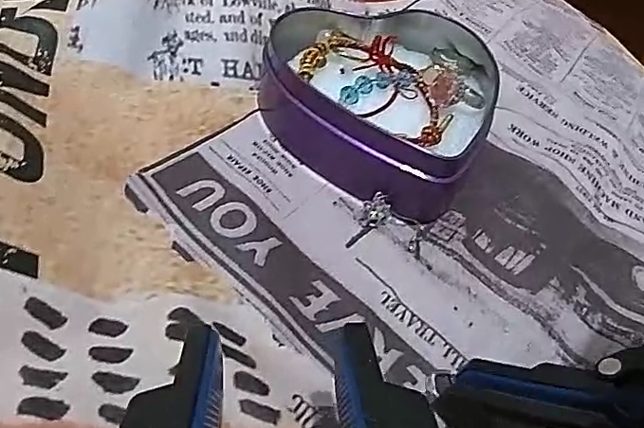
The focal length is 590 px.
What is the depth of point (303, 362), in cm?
16.6
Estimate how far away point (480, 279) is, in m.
0.198
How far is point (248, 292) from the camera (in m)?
0.181
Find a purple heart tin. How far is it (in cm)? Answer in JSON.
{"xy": [351, 152], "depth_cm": 21.2}
